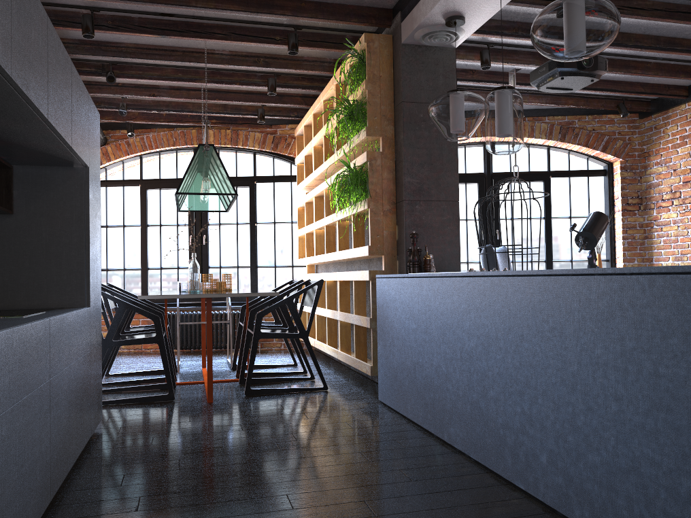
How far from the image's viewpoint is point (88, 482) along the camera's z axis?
2.48m

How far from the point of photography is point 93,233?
127 inches

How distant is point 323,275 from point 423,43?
2.30 metres

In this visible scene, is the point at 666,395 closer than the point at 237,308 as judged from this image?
Yes

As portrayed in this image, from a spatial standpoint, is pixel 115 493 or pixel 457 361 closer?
pixel 115 493

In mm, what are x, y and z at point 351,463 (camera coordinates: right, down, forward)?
(26, 909, 2678)

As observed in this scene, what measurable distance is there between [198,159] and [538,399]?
320 cm

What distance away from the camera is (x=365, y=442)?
3006 millimetres

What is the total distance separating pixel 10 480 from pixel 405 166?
303 centimetres

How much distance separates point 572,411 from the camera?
1968 mm

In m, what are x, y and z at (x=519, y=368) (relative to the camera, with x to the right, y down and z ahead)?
(0.66, 0.41, 2.28)

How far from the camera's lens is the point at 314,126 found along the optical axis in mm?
6002

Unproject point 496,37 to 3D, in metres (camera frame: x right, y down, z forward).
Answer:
(1.14, -1.66, 4.54)

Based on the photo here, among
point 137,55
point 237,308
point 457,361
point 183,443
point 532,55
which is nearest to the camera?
point 457,361

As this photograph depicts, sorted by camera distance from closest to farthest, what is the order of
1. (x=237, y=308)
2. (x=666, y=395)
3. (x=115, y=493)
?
1. (x=666, y=395)
2. (x=115, y=493)
3. (x=237, y=308)

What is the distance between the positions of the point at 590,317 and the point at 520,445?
668mm

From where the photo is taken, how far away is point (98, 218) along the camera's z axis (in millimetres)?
3427

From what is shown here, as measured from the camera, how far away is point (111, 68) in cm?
520

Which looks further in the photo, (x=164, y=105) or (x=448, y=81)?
(x=164, y=105)

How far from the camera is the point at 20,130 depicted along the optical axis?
2335 millimetres

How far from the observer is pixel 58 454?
228 centimetres

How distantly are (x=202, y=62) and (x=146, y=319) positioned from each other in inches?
134

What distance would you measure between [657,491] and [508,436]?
780 mm
